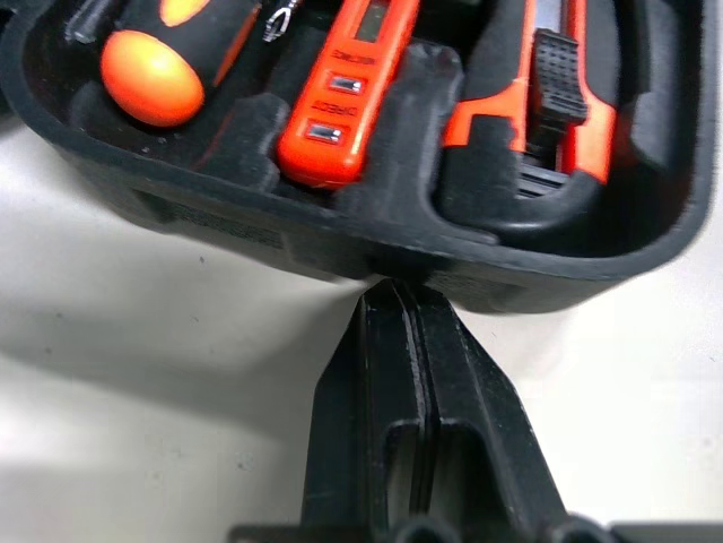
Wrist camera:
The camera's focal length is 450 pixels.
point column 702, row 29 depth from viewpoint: 0.098 m
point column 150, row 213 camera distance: 0.098 m
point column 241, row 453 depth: 0.091 m
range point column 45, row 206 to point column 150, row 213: 0.030 m
